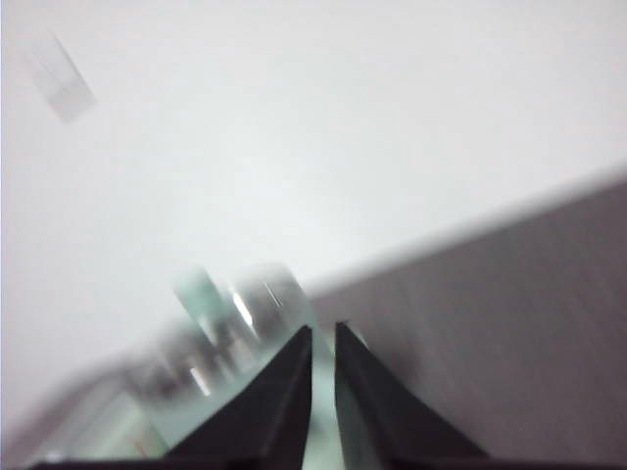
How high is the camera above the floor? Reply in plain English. It's 10.0 inches up.
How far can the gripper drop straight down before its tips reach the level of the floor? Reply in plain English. The drop is 8.0 inches.
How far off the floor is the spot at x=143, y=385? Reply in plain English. Its height is 5.5 inches.
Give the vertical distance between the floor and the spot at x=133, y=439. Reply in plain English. It's 3.5 inches up.
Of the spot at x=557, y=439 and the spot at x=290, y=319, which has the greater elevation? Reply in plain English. The spot at x=290, y=319 is higher.
